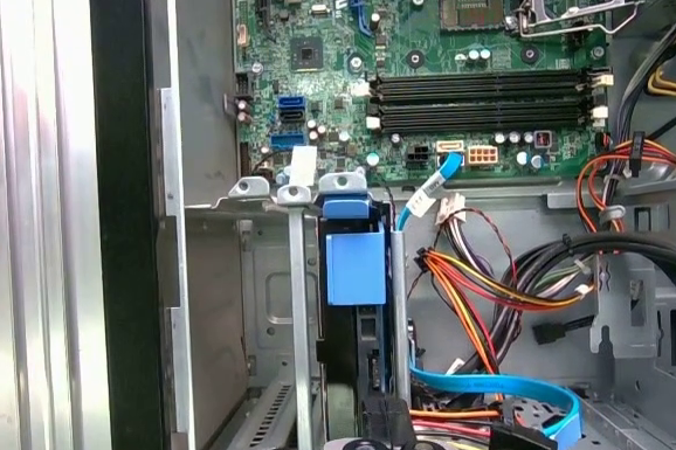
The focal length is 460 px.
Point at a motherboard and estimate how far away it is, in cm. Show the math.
Pixel: (388, 61)
Endpoints: (236, 68), (602, 68)
Size in the image = 602 − 236 = 366 px
True size ≈ 23.8 cm
Distance from the camera = focal length × true size ÷ size in the image = 460 × 23.8 ÷ 366 = 29.9 cm
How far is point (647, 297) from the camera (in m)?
0.26
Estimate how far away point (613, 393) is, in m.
0.31
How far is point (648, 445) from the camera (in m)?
0.24
